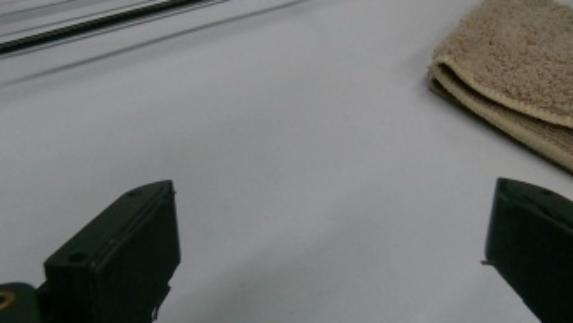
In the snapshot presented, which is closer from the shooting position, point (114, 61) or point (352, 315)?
point (352, 315)

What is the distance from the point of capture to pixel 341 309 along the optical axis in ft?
0.425

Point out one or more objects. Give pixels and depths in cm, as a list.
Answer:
- towel (551,79): 20.2 cm

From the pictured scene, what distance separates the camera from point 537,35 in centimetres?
22.8

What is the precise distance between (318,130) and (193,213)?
0.234 ft

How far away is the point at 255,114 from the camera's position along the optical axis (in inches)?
7.22

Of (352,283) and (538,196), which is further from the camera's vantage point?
(352,283)

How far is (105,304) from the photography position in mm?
64

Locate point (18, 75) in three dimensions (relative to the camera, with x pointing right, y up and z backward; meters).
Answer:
(-0.127, 0.041, -0.183)

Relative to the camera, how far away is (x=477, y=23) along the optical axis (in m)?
0.228

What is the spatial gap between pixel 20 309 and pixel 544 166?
209mm

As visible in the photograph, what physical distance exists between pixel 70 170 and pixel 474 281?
0.165 metres

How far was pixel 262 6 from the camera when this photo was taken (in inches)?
9.51

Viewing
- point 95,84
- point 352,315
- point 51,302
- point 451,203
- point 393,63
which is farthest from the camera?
point 393,63

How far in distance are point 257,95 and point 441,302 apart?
4.89 inches

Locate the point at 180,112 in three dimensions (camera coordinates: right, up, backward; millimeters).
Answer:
(-49, 23, -179)

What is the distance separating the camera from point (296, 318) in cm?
12.6

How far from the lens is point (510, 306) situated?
0.136m
